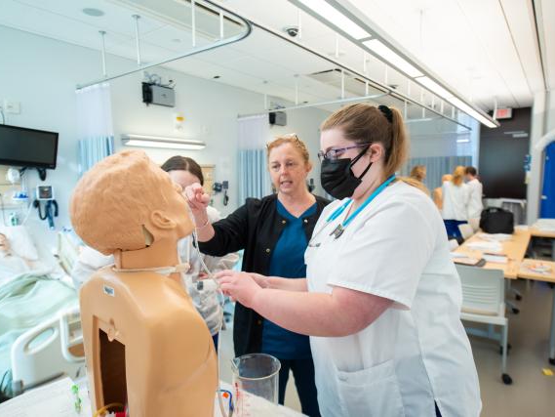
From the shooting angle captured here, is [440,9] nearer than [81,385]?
No

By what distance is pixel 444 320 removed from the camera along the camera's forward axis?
0.89 meters

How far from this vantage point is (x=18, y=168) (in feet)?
11.2

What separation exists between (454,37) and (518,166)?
529cm

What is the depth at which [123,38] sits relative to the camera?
11.8ft

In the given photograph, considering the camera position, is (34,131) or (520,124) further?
(520,124)

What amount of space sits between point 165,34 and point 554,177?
6.35 meters

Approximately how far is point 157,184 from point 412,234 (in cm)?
56

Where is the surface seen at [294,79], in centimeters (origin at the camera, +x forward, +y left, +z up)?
(516, -24, 186)

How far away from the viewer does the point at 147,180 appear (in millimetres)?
732

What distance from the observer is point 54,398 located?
103 cm

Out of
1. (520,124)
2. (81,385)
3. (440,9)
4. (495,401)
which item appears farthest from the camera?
(520,124)

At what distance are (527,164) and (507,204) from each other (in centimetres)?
115

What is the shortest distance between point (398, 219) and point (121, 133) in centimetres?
413

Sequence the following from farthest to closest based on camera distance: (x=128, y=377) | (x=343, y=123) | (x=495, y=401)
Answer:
(x=495, y=401)
(x=343, y=123)
(x=128, y=377)

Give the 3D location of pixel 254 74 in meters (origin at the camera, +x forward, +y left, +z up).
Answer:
(4.94, 0.32, 1.85)

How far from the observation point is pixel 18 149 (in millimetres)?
3285

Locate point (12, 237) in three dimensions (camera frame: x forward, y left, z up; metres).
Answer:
(3.18, 2.32, -0.26)

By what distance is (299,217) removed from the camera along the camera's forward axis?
59.3 inches

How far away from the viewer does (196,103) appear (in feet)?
16.6

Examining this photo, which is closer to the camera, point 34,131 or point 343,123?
point 343,123

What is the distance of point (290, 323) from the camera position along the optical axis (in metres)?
0.81

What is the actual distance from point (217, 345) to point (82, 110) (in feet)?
10.3
